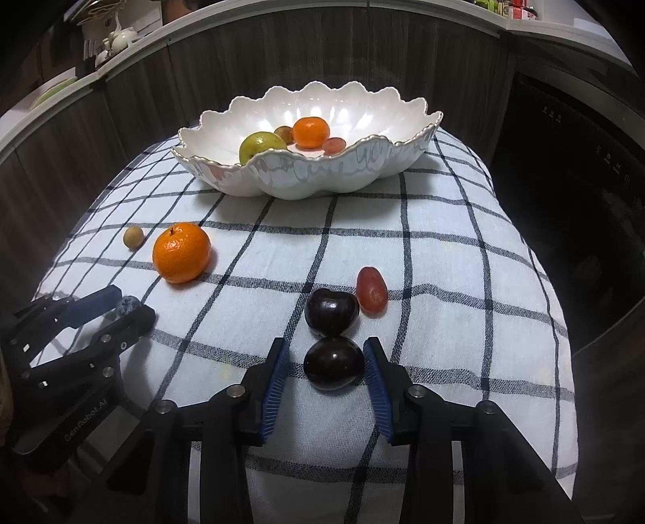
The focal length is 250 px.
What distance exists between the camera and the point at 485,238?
169 millimetres

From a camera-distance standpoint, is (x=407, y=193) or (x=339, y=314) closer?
(x=339, y=314)

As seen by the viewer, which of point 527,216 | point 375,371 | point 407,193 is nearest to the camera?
point 375,371

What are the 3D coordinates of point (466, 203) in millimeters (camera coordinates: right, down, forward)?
(130, -68, 196)

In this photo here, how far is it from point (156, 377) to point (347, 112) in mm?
376

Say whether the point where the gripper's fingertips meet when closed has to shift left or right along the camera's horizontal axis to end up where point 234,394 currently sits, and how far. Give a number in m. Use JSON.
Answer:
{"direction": "left", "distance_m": 0.029}

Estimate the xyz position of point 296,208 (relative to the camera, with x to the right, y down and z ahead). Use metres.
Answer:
(-0.025, -0.059, 0.209)

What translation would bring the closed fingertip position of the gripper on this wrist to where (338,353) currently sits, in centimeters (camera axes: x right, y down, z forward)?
(0.5, -0.3, -2.3)

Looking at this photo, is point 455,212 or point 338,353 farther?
point 455,212

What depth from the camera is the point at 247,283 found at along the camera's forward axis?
0.528 ft

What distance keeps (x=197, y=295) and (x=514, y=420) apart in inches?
8.40

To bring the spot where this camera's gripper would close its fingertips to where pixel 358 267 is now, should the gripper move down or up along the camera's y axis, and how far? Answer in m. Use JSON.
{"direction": "up", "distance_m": 0.043}

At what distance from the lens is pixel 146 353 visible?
12.8 cm

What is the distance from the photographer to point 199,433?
0.179 ft

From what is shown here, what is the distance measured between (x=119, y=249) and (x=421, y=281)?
0.283 metres

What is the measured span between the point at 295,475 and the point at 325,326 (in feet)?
0.253

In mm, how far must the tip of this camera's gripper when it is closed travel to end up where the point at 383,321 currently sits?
35

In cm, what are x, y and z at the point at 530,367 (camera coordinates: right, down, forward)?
(12.4, 5.5, 10.4)

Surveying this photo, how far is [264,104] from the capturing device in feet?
0.983

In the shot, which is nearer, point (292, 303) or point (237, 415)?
point (237, 415)

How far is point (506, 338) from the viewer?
0.119 meters

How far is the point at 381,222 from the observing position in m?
0.189

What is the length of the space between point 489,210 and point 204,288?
252 mm

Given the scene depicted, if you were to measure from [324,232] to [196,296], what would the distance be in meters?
0.105

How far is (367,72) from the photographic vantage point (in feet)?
1.589

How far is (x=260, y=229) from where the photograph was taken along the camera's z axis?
195 millimetres

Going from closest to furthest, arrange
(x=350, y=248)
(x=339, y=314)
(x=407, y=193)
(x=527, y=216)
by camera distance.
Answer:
(x=339, y=314), (x=350, y=248), (x=407, y=193), (x=527, y=216)
